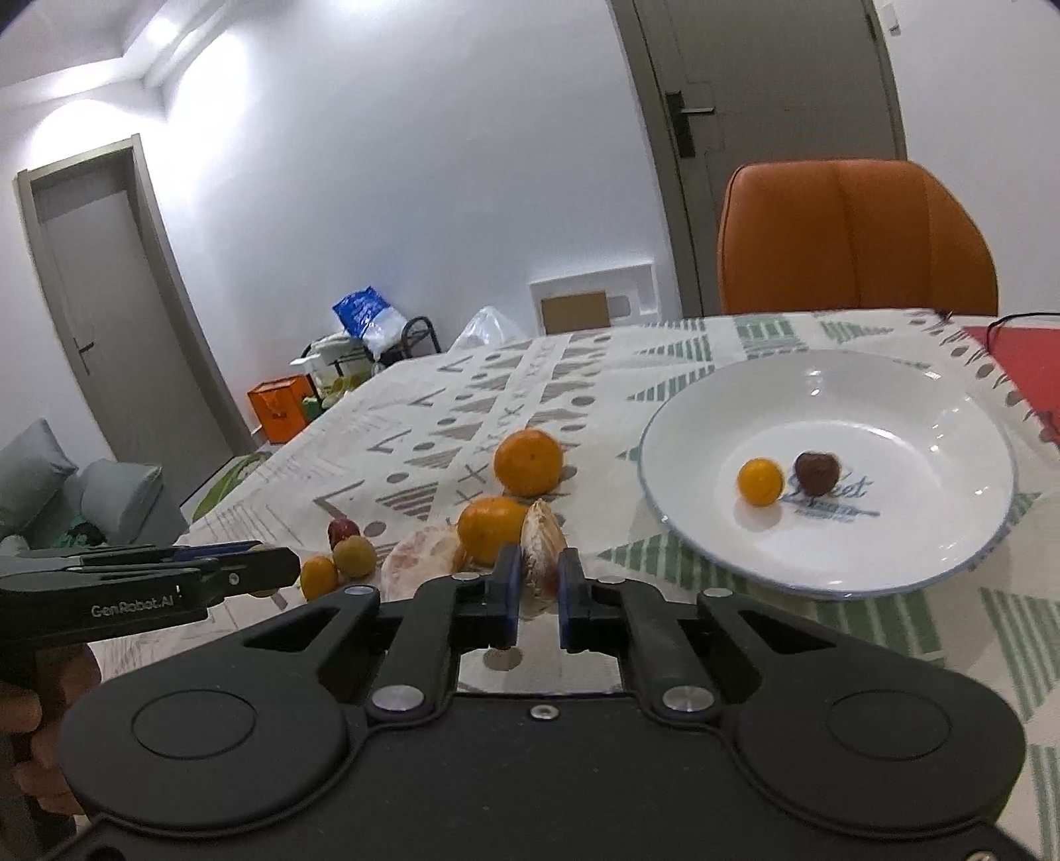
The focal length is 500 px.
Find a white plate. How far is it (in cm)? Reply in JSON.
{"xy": [921, 497], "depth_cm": 20.1}
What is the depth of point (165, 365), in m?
2.08
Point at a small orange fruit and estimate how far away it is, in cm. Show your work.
Pixel: (528, 461)
Edge pixels: (493, 462), (562, 462)
Apparent size = 562 - 493 = 69 px
True size ≈ 4.2 cm
Depth = focal length · true size / apparent size = 500 · 4.2 / 69 = 30.4 cm
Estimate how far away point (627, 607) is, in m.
0.09
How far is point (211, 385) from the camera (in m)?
2.29
